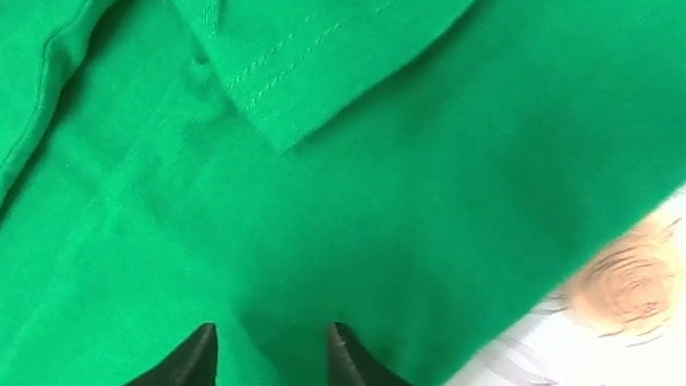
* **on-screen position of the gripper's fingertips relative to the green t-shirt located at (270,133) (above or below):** below
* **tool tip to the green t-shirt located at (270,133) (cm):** 5.4
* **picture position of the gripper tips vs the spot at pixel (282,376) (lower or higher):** higher
